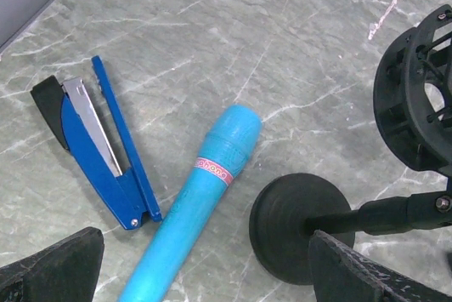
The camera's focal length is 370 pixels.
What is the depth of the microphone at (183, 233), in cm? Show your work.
True size: about 3.3 cm
Edges: (161, 222), (196, 240)
Size in pixels = sqrt((196 - 161)^2 + (240 - 222)^2) = 39 px
Distance = focal length * true size / size in pixels = 370 * 3.3 / 39 = 31.3 cm
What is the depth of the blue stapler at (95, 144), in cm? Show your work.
True size: about 13.8 cm
Edges: (67, 80), (133, 228)
Size in pixels = sqrt((133 - 67)^2 + (228 - 80)^2) = 162 px
Distance = focal length * true size / size in pixels = 370 * 13.8 / 162 = 31.5 cm
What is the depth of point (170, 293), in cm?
32.6
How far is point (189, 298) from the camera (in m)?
0.330
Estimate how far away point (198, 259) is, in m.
0.338
